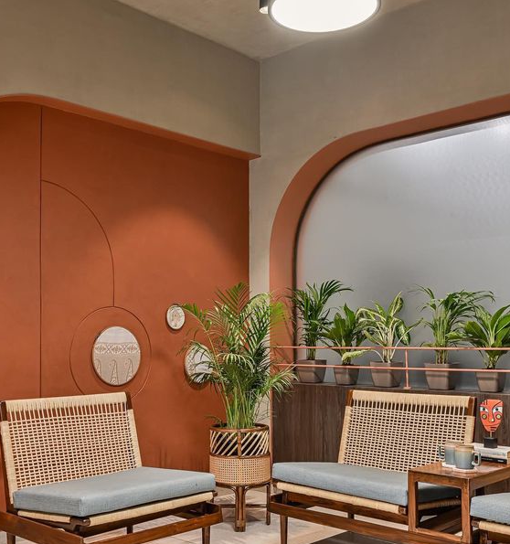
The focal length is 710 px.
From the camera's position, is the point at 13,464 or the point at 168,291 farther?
the point at 168,291

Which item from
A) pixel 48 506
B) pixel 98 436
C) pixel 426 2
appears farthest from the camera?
pixel 426 2

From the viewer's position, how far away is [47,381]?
4591 millimetres

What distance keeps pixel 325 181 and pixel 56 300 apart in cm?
260

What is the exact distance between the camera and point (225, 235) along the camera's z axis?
19.4ft

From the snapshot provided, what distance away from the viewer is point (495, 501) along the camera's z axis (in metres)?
3.22

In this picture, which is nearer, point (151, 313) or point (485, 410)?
point (485, 410)

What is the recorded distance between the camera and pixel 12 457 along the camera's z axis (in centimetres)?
369

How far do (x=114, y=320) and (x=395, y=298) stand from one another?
7.01 ft

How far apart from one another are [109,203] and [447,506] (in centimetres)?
298

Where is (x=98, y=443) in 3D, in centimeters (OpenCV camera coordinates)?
(-92, 101, 414)

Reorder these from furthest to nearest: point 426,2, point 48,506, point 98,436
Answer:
1. point 426,2
2. point 98,436
3. point 48,506

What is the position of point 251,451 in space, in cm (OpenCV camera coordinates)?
(-2, 120, 474)

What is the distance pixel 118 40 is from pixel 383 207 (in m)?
2.42

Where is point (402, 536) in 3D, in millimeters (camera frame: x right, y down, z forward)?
(725, 1300, 3513)

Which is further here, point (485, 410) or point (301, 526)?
point (301, 526)

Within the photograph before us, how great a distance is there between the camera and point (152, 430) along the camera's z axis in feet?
17.0

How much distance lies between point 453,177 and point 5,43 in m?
3.31

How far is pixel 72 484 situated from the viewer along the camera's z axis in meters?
3.58

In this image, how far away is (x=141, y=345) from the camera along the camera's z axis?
516 centimetres

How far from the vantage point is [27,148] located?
15.1 feet

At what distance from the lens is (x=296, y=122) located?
5792 millimetres

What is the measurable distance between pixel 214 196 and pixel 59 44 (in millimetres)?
1763
